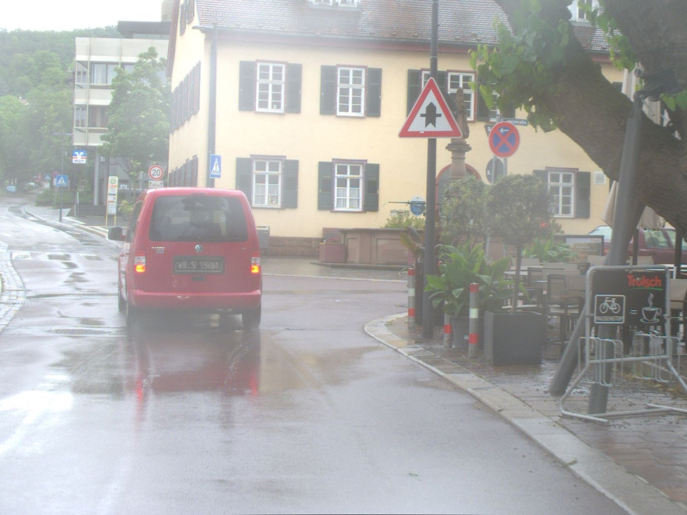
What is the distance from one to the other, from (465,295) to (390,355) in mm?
1053

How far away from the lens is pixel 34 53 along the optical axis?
1393 inches

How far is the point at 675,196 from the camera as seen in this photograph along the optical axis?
37.5 ft

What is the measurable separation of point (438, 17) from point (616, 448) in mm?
40193

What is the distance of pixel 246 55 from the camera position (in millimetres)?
46866

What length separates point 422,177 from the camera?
1890 inches

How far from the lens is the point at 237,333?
722 inches

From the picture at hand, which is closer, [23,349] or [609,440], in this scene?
[609,440]

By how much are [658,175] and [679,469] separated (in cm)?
310

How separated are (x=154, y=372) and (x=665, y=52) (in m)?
8.94

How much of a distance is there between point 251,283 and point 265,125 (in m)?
29.1

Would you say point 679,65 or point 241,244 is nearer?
point 679,65

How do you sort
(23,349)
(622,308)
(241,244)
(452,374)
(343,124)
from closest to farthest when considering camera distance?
(622,308)
(452,374)
(23,349)
(241,244)
(343,124)

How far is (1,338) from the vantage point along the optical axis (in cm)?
1726

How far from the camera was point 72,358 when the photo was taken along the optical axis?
605 inches

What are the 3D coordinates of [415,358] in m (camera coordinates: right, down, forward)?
(0.77, 1.08, 15.72)

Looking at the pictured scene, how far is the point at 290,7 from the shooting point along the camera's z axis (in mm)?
47892

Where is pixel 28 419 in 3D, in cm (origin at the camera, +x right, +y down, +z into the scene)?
(-234, 119, 1096)

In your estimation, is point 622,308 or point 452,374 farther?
point 452,374

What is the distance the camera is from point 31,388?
42.0 ft

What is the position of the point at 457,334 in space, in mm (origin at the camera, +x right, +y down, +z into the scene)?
(1283, 872, 16624)

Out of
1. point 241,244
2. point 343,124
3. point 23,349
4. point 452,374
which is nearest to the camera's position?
point 452,374

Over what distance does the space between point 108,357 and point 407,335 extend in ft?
12.0
